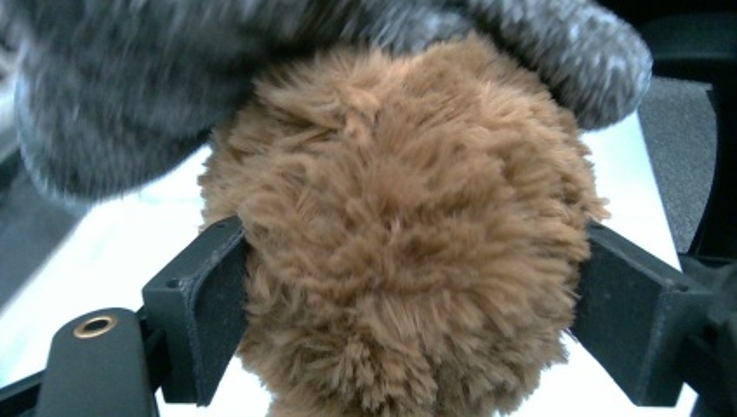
Figure out whether the surface at column 534, row 271 or the surface at column 623, row 96 is nearer the camera.
the surface at column 534, row 271
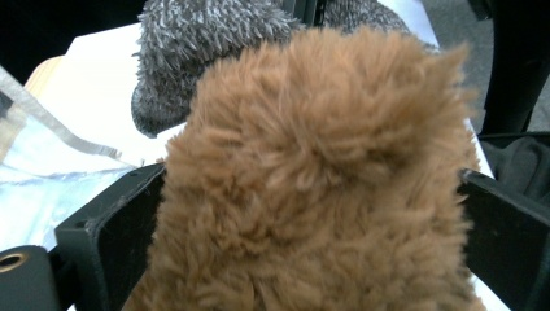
Figure out whether the surface at column 481, row 242 or the surface at column 26, row 156 is nearer the camera.
the surface at column 481, row 242
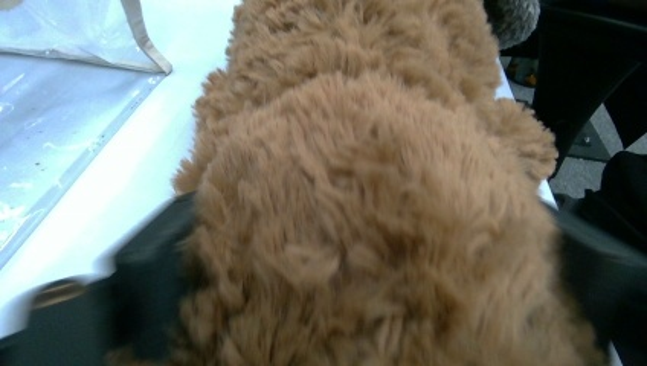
Figure out whether the surface at column 52, row 48 or the surface at column 165, row 154 is nearer the camera.
the surface at column 165, row 154
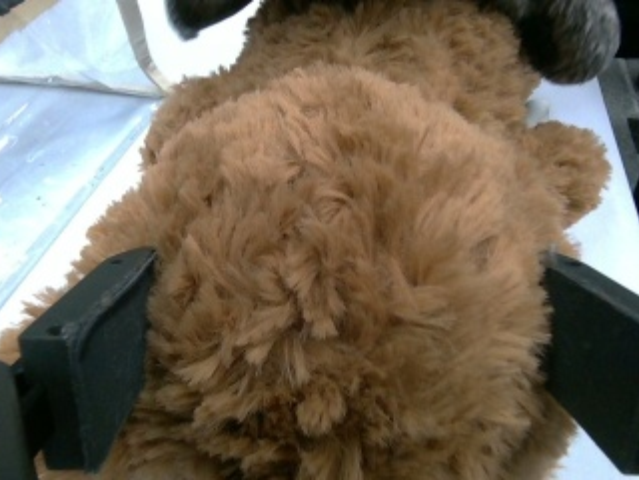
Figure out whether the surface at column 636, row 141 or the surface at column 348, row 199 is nearer the camera.
the surface at column 348, row 199
